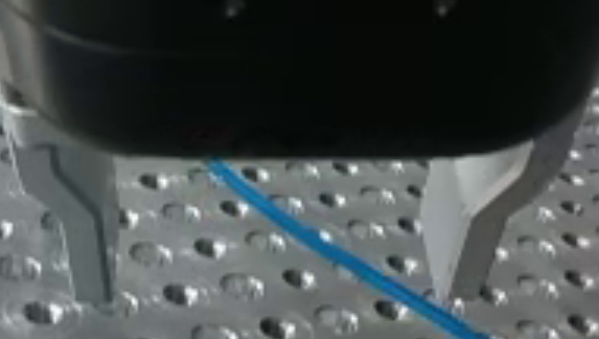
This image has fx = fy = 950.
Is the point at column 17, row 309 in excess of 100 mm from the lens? Yes.
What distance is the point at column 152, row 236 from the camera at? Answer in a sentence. The picture puts the point at column 152, row 236 at a depth of 199 mm.
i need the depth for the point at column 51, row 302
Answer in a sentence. The picture puts the point at column 51, row 302 at a depth of 170 mm.
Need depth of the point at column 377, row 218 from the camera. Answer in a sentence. The range from the camera to the point at column 377, row 218 is 233 mm.
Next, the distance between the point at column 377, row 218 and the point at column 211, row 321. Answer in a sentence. The segment joining the point at column 377, row 218 and the point at column 211, row 321 has a length of 68 mm.
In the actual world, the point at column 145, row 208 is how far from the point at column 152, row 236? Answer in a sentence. The point at column 145, row 208 and the point at column 152, row 236 are 12 mm apart.
